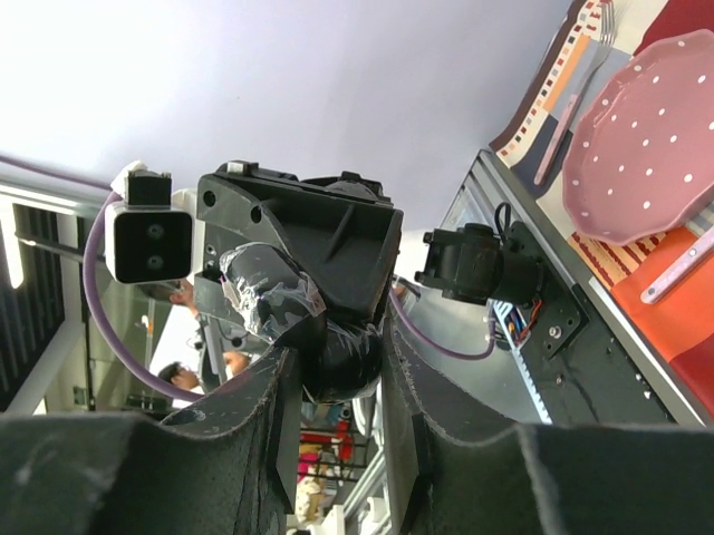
Operator: Is the pink dotted plate at (638, 166) within a radius of 23 inches around the gripper fingertips?
Robot: Yes.
